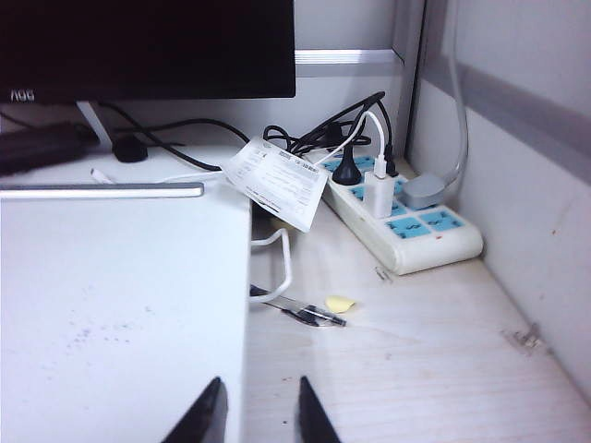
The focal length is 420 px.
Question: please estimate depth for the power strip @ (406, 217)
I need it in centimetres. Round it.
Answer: 44 centimetres

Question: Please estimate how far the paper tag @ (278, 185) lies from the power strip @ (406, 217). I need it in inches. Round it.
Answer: 5 inches

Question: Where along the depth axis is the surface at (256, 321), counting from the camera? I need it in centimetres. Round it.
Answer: 35 centimetres

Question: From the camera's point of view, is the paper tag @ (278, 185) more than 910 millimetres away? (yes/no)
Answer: no

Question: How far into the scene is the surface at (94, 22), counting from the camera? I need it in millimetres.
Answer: 390 millimetres

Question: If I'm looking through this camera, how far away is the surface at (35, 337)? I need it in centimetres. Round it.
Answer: 25 centimetres

